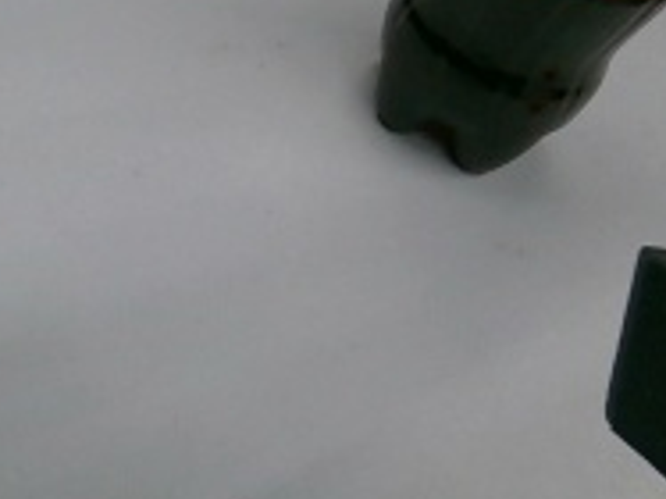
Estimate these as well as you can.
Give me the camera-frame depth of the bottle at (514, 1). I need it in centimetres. 19.2cm
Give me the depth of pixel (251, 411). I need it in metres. 0.164m
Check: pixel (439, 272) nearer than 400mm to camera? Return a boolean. true
